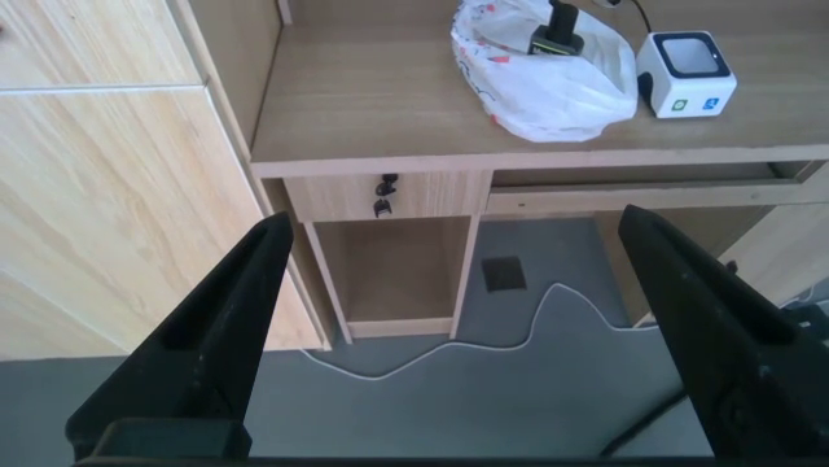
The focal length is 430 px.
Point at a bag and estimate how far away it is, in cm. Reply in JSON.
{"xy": [544, 71], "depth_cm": 52.2}
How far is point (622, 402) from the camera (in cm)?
107.0
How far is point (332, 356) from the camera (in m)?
1.099
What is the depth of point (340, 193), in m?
0.614
